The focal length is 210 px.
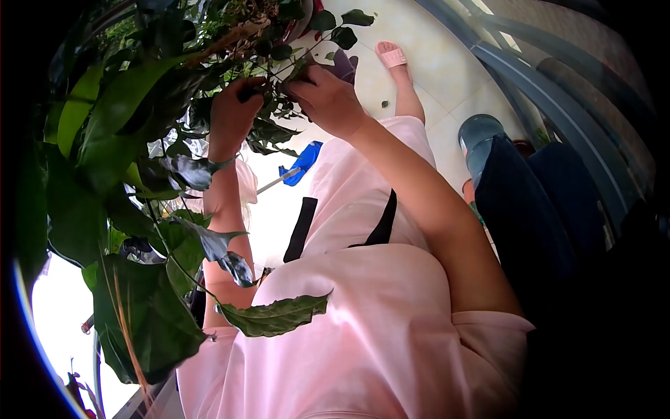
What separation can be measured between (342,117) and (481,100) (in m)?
0.904

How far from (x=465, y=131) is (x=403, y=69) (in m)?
0.429

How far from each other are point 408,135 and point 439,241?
32.4 centimetres

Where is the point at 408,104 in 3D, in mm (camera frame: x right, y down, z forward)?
(215, -345, 600)

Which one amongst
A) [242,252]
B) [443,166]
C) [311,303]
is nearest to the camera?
[311,303]

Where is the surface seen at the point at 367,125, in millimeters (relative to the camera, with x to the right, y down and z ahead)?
(36, -125, 287)

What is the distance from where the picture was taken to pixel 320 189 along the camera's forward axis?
0.516m

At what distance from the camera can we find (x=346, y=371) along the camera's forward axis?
13.7cm

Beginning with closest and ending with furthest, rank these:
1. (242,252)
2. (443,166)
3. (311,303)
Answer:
(311,303), (242,252), (443,166)

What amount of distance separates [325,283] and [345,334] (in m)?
0.051

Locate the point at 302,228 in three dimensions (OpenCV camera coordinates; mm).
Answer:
(-77, 31, 410)

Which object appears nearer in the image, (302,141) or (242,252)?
(242,252)

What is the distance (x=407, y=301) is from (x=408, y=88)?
0.702 meters

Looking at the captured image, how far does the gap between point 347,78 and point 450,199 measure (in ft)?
0.816

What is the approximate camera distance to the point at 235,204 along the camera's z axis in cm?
26.5

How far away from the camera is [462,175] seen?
3.389ft

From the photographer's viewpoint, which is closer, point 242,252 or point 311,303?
point 311,303

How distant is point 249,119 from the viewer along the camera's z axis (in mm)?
239

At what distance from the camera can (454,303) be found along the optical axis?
18.8 centimetres

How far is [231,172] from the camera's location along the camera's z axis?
0.820 feet

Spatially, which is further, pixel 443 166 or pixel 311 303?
pixel 443 166

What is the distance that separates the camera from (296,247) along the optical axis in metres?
0.386

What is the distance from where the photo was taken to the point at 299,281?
8.00 inches
